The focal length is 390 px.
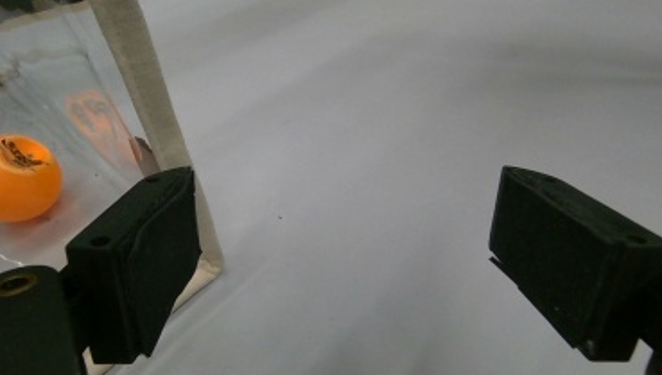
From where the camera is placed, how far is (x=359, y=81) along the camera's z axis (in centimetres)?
28.4

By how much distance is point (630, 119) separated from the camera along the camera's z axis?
256 millimetres

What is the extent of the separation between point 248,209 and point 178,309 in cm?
5.8

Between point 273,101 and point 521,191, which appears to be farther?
point 273,101

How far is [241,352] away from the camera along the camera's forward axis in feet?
0.454

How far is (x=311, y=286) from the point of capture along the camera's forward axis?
0.159 metres

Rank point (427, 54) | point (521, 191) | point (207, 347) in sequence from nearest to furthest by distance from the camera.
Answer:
1. point (521, 191)
2. point (207, 347)
3. point (427, 54)

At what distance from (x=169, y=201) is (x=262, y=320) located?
8.1 centimetres

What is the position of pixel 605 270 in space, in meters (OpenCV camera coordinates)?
(0.047, 0.014, 0.068)

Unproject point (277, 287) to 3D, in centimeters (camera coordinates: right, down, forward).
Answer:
(-2.2, 4.1, 15.8)

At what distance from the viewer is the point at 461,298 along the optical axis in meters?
0.157

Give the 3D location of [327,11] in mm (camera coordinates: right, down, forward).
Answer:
(-4, -175, 386)

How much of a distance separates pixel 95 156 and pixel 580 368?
24.8 cm

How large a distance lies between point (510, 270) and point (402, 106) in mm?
184

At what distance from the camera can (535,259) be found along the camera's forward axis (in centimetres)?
8.4

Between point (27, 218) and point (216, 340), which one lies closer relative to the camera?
point (216, 340)

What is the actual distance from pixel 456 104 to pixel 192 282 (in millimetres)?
200

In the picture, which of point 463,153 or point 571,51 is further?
point 571,51

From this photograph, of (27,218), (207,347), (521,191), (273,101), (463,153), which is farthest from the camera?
(273,101)

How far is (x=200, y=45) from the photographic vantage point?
1.063 feet

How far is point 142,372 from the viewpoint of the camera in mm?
132

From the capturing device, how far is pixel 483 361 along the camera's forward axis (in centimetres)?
13.9

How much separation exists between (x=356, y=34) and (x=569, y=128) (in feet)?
0.615
